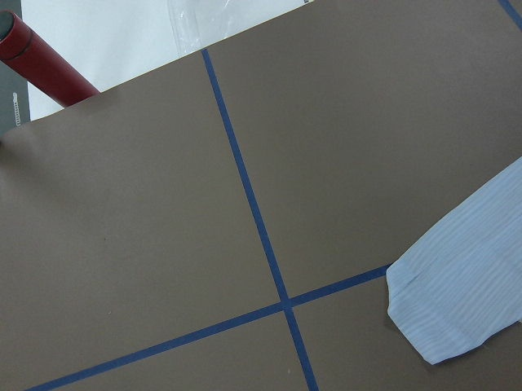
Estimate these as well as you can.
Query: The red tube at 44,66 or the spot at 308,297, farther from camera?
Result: The red tube at 44,66.
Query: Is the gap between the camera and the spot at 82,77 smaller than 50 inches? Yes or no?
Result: Yes.
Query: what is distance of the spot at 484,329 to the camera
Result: 15.1 inches.
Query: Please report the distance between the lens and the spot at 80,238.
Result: 20.8 inches.
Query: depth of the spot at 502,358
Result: 14.8 inches.
